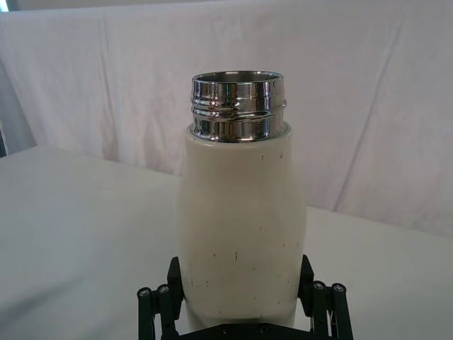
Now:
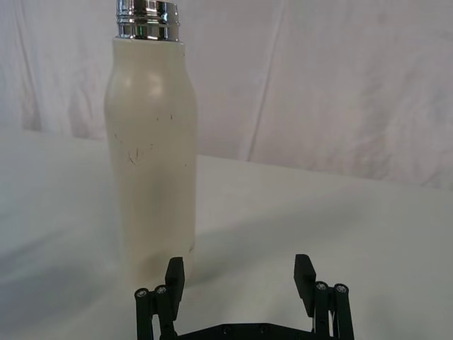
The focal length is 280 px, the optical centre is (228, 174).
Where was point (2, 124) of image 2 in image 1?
[85, 148]
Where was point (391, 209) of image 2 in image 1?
out of view
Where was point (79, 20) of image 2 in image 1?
[158, 50]
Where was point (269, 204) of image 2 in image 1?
[375, 292]
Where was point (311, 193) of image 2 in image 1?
[432, 275]
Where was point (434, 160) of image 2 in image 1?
out of view
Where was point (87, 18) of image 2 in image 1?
[166, 47]
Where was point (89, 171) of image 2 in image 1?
[161, 219]
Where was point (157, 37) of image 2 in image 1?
moved
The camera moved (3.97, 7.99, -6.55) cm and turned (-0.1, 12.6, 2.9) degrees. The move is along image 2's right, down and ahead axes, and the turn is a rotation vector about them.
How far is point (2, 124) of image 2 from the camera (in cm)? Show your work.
Same point in image 1: (85, 148)
Lens distortion: small
Corrected for the turn = (85, 148) rotated by (0.1, -12.6, -2.9) degrees = (-6, 154)
Parallax in y = 154 - 124 = 30 px
Pixels from centre = 154 - 174 = -20 px
Depth = (focal length * move down - pixels from centre * move ahead) / parallax = (280 * 7.99 - (-20) * (-6.55)) / 30 = (2237.2 - 131) / 30 = 2106.2 / 30 = 70.2 cm
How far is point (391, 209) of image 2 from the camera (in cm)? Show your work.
Same point in image 1: out of view, so can't triangulate
Estimated depth ≈ 40.8 cm
